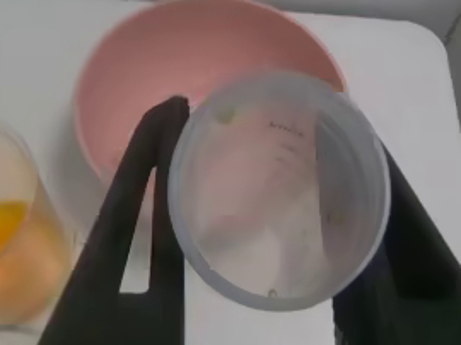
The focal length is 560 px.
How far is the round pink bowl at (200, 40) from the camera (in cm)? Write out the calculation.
Physical size ≈ 13.9 cm
Edge pixels: (76, 113), (300, 26)
Size in pixels = √((300 − 76)² + (113 − 26)²) = 240 px
Distance from the camera = focal length × physical size ÷ size in pixels = 560 × 13.9 ÷ 240 = 32.4 cm
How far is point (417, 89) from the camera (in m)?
0.398
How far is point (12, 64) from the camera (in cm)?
39.3
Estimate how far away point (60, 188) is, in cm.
35.0
